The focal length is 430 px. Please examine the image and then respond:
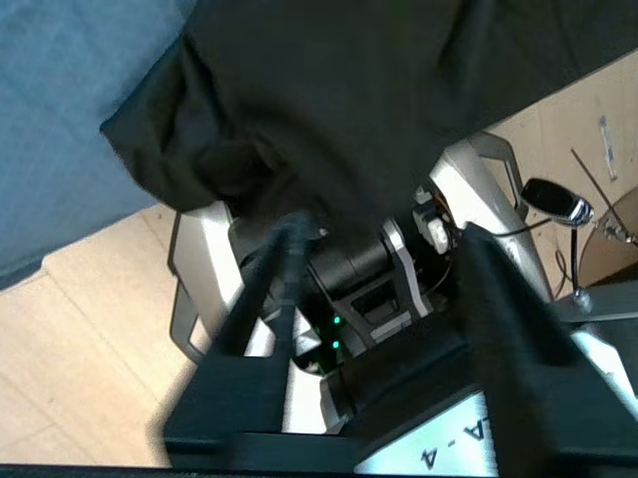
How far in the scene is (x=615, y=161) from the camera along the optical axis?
93.6 cm

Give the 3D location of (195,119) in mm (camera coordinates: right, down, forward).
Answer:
(-55, -54, 200)

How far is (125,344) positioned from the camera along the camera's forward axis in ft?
2.909

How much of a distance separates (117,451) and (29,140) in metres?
1.003

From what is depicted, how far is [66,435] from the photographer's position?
3.101 feet

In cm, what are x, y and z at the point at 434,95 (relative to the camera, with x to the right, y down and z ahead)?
(5.6, -7.0, 20.8)

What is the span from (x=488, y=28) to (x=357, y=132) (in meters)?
0.078

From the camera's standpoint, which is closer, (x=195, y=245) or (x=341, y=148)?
(x=341, y=148)

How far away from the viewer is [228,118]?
0.657ft

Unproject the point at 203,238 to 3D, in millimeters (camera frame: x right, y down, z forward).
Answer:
(-148, -1, 571)

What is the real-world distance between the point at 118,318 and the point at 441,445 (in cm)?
77.7

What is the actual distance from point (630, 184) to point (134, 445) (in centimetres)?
129.8

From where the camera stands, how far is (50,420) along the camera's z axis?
919 mm

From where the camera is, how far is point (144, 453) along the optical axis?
102.2 centimetres

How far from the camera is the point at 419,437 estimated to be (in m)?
0.232

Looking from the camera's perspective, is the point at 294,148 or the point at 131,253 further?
the point at 131,253

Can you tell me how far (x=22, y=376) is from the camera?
0.862m

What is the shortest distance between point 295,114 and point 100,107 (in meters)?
0.093

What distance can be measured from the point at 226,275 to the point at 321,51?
1.497 feet

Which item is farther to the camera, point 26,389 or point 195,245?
point 26,389

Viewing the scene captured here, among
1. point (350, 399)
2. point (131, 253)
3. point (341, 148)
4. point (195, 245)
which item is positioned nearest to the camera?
point (341, 148)

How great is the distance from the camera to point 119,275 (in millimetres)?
825

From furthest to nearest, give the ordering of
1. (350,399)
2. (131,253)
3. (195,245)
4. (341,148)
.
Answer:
(131,253) → (195,245) → (350,399) → (341,148)
